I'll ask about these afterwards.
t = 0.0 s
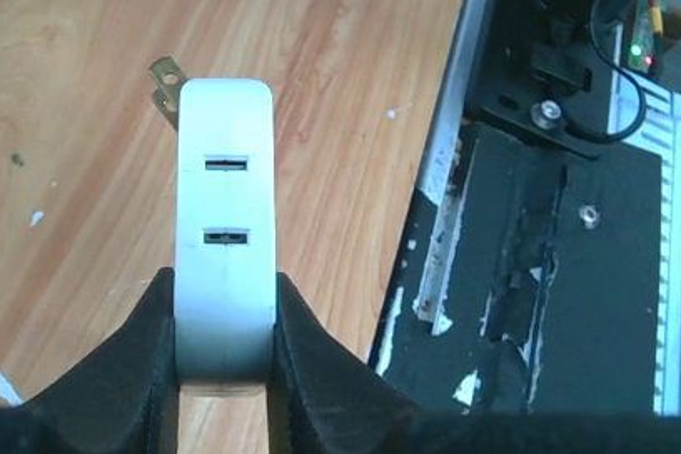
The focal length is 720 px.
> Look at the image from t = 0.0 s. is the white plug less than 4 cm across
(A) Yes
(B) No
(A)
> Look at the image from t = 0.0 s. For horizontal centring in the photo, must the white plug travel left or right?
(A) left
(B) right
(B)
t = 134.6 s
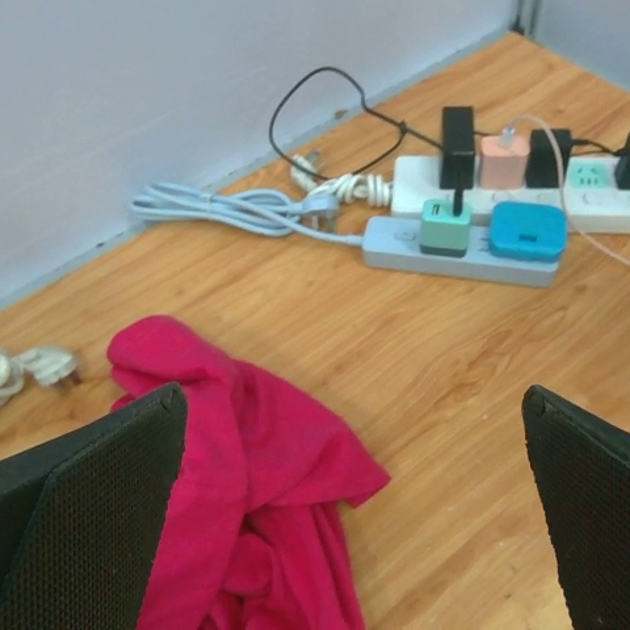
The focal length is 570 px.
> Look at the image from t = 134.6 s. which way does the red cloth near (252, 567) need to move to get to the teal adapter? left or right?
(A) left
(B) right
(B)
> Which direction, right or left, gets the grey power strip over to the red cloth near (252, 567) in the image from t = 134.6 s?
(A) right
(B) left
(B)
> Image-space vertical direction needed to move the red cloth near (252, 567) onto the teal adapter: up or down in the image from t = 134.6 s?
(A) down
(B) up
(B)
